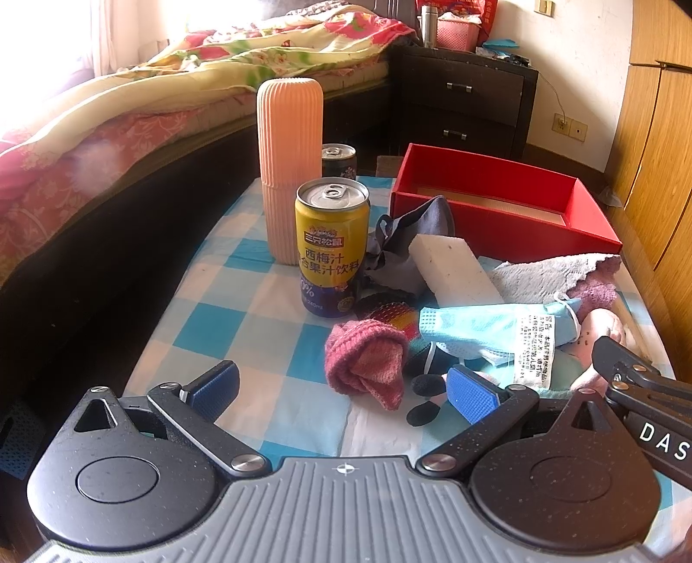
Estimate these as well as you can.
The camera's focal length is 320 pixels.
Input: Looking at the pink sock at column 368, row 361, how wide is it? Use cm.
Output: 5.4cm
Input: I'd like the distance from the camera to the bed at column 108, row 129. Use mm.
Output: 325mm
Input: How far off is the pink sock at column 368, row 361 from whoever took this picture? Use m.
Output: 0.208m
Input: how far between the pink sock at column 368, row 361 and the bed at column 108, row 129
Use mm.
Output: 464mm
